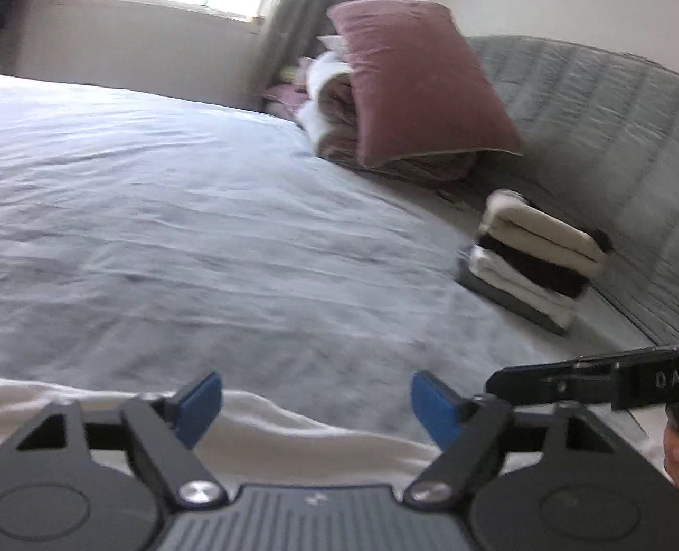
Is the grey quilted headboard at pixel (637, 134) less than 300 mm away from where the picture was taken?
No.
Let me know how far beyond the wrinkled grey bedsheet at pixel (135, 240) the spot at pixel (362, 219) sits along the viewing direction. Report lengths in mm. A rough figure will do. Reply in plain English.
The spot at pixel (362, 219) is 288 mm farther back.
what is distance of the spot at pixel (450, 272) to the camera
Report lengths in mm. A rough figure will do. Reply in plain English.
573 mm from the camera.
